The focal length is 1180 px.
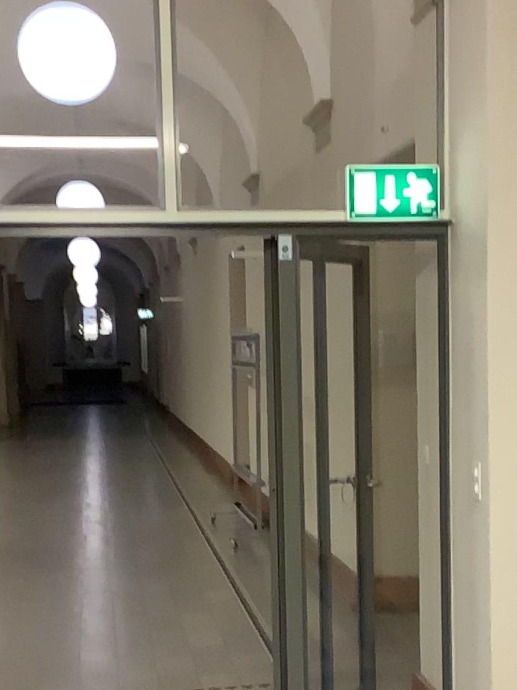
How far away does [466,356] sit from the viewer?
4237mm

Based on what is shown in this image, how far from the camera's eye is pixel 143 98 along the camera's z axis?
457cm

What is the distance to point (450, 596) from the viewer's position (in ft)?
14.3

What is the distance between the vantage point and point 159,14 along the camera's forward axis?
14.8 ft

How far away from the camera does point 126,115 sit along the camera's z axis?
4604mm

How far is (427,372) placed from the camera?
15.2 ft

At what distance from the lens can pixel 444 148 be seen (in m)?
4.44

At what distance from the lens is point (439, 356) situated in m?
4.53
